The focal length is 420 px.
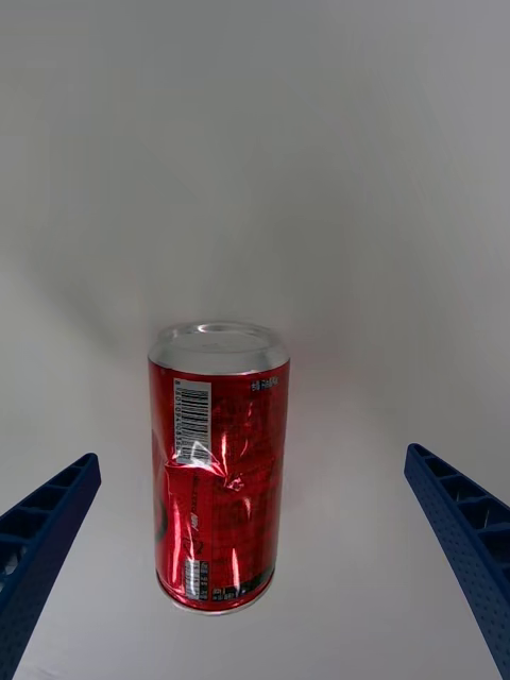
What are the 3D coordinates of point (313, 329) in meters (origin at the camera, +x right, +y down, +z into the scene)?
(0.027, -0.006, 0.176)

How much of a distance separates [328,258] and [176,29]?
10.3 cm

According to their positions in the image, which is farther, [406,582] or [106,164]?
[406,582]

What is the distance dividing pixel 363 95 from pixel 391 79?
11 mm

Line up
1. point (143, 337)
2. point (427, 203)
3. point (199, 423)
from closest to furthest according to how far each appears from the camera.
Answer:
1. point (199, 423)
2. point (427, 203)
3. point (143, 337)

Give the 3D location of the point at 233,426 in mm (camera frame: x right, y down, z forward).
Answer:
(-6, 27, 136)

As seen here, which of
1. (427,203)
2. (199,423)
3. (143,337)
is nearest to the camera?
(199,423)

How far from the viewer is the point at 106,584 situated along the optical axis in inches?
9.10

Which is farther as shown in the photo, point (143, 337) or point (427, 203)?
point (143, 337)

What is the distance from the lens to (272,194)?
0.164m

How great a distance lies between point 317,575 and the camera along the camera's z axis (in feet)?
0.689

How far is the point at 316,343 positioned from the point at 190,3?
136mm

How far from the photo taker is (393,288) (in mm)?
167

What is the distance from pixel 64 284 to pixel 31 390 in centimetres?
5.8

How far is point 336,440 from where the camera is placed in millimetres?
189

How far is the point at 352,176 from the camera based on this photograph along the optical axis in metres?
0.159

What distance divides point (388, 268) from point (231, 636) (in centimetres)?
21.3

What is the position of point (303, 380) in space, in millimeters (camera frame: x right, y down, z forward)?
(23, 16, 183)

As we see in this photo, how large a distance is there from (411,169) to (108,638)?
29.1 centimetres

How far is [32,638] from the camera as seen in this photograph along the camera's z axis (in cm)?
25.0

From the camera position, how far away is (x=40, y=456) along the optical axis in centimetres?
21.3

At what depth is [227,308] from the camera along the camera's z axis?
179 millimetres

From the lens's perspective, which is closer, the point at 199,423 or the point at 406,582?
the point at 199,423
